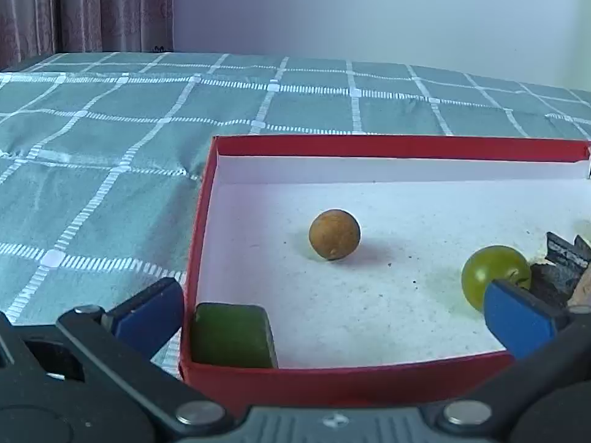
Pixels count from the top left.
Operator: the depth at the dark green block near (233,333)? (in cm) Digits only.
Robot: 15.2
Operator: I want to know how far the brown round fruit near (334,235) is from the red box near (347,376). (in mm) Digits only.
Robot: 100
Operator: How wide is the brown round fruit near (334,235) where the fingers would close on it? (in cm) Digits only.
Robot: 2.7
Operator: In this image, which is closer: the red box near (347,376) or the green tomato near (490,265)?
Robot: red box
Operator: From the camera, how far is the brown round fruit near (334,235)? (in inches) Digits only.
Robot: 9.2
